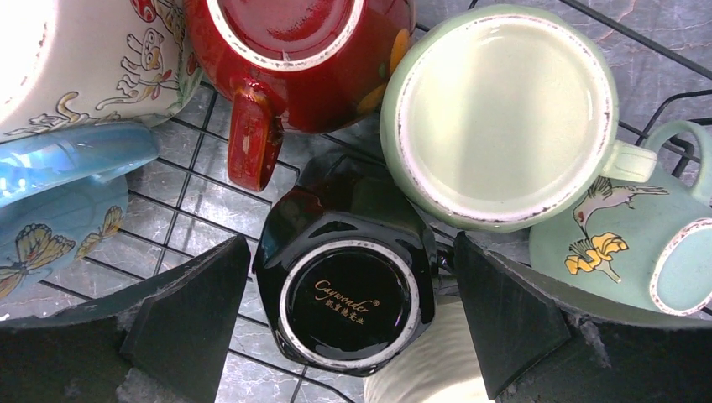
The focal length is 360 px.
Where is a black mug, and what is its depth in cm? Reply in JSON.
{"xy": [344, 266], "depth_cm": 11.8}
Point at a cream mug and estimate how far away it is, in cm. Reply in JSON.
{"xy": [102, 66], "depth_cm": 12.2}
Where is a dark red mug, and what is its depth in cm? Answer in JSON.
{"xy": [300, 58], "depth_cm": 13.1}
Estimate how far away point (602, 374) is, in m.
0.06
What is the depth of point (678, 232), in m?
0.16
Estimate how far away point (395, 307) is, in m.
0.12
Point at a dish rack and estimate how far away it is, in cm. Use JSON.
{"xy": [189, 128], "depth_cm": 22.0}
